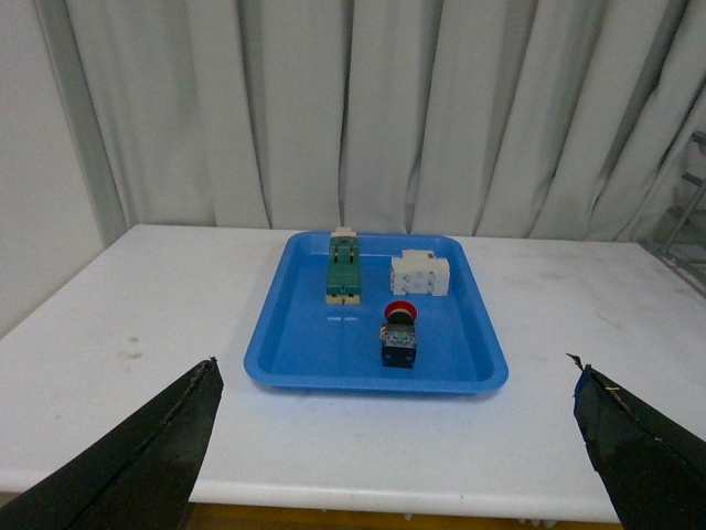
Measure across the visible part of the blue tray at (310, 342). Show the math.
Actual size ≈ 25.7 cm
Edge pixels: (263, 309), (488, 316)
Size in the image = sqrt((488 - 263)^2 + (316 - 309)^2) = 225 px
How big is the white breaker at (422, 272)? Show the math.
Actual size ≈ 7.6 cm
Edge pixels: (391, 271), (449, 273)
Size in the image = sqrt((449 - 391)^2 + (273 - 271)^2) = 58 px
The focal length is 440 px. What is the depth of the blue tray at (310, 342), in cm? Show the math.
Depth = focal length * actual size / size in the image = 440 * 25.7 / 225 = 50.3 cm
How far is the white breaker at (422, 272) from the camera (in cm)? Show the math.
Depth = focal length * actual size / size in the image = 440 * 7.6 / 58 = 57.7 cm
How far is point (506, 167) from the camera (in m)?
0.661
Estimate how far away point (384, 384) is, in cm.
41.1
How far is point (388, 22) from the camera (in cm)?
55.2
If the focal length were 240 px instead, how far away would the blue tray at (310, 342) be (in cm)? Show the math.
Depth = focal length * actual size / size in the image = 240 * 25.7 / 225 = 27.4 cm
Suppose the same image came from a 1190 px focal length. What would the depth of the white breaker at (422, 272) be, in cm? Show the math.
Depth = focal length * actual size / size in the image = 1190 * 7.6 / 58 = 155.9 cm
